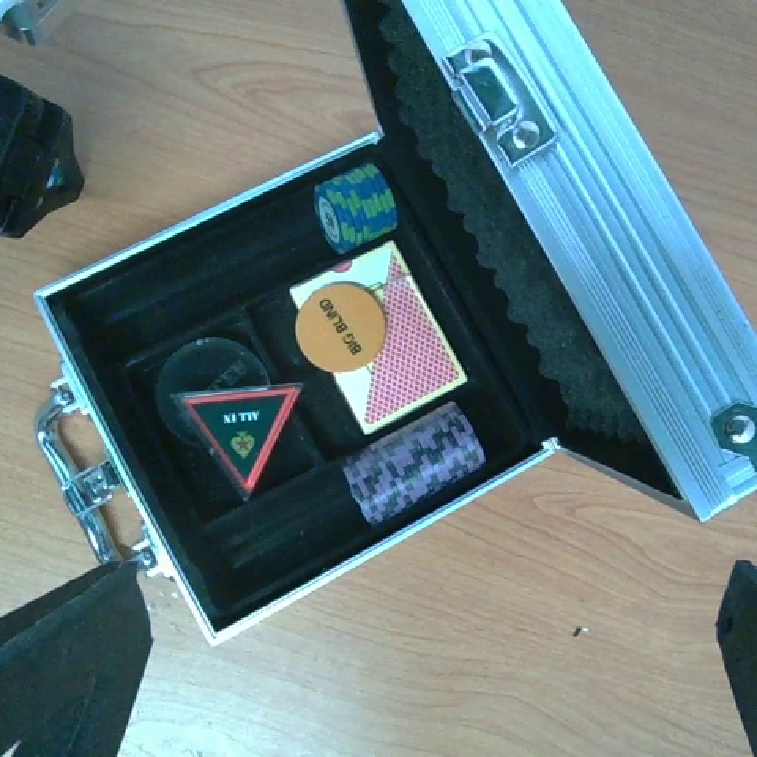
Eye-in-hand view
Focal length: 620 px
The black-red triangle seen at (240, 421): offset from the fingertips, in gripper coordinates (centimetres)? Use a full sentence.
Move 10.7 cm to the left, 9.5 cm down and 21.9 cm forward.
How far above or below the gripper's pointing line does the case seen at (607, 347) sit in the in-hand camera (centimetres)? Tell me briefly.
1.9 cm up in the tool frame.
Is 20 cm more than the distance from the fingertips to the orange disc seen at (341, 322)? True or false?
false
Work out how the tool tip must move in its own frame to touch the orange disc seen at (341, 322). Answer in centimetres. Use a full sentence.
It's 5.3 cm to the left, 4.8 cm down and 24.5 cm forward in the gripper's frame.
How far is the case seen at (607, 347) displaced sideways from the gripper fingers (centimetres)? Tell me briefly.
3.7 cm to the right, roughly.
